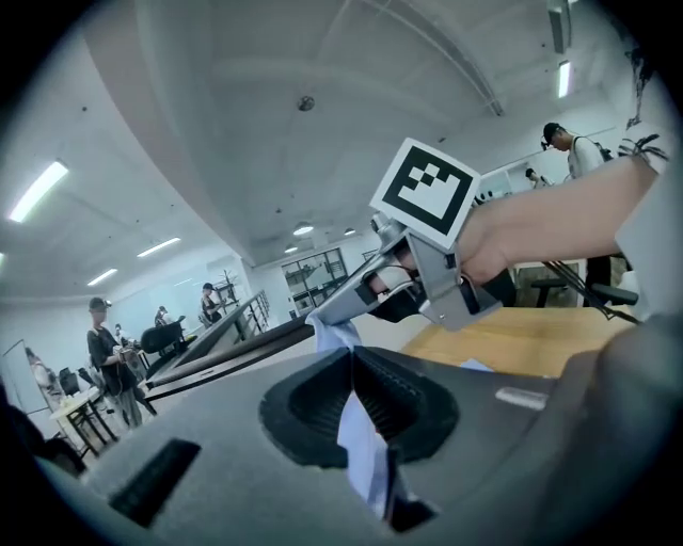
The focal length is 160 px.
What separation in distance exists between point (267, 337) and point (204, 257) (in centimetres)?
489.5

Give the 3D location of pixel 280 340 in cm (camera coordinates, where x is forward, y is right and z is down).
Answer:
(43.0, -19.9, 21.0)

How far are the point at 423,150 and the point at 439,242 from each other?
0.227ft

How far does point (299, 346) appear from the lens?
1.374ft

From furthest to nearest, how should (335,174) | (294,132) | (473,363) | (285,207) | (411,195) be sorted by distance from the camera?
(285,207) > (335,174) > (294,132) > (473,363) > (411,195)

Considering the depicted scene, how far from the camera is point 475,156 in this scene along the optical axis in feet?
10.385

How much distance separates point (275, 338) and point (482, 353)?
64.7cm

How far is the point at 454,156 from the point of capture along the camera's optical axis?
357.3cm

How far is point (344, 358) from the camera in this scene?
9.6 cm

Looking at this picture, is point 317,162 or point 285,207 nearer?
point 317,162

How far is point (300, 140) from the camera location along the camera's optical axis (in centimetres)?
239.5

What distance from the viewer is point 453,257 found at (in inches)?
4.19

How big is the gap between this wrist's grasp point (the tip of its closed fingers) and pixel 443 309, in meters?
0.078

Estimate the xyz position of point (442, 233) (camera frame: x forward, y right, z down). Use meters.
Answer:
(0.098, 0.063, -0.025)

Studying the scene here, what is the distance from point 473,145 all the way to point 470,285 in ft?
18.184

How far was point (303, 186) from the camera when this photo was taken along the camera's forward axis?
3844 mm

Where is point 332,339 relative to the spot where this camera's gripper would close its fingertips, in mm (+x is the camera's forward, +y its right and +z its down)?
(40, -23, 15)

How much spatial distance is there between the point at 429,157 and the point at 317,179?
14.562 ft

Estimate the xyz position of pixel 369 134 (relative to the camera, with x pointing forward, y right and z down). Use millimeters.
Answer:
(2810, 463, -2864)

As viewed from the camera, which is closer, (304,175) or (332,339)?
(332,339)

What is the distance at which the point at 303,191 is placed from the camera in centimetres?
409.0

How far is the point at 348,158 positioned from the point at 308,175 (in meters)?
1.035

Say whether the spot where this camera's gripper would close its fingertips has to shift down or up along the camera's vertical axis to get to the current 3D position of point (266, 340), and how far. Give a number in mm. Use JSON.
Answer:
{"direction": "down", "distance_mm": 167}

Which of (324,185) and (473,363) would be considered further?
(324,185)

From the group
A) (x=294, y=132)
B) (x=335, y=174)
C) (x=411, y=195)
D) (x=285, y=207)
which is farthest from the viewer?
(x=285, y=207)

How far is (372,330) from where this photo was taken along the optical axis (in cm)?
53.7

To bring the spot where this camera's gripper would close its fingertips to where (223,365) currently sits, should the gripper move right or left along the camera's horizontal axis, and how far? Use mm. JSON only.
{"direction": "left", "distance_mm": 352}
